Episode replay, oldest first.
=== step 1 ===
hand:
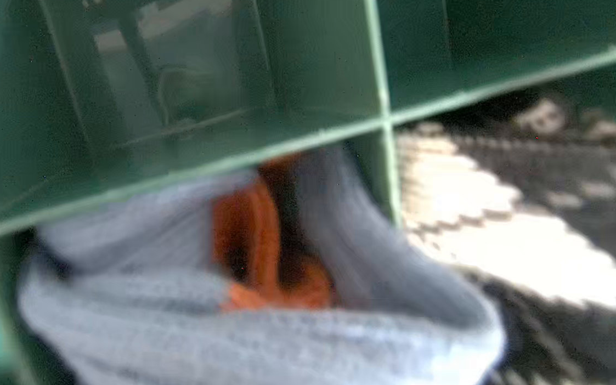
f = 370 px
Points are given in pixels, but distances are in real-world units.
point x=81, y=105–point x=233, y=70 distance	1.8 inches
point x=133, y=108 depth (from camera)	4.0 inches
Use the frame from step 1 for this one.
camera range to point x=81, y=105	3.9 inches
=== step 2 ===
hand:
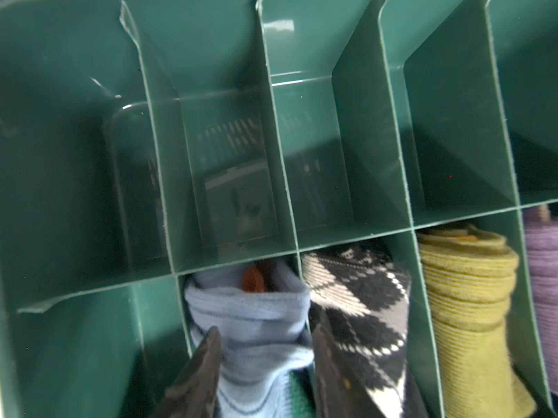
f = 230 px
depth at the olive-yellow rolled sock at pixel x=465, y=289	4.5 inches
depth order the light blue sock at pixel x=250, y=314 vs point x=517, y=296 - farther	point x=517, y=296
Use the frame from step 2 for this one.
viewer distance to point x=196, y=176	6.8 inches
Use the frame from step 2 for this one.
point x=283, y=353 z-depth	4.0 inches
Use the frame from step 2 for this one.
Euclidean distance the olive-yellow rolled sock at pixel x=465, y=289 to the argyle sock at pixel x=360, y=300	2.0 inches
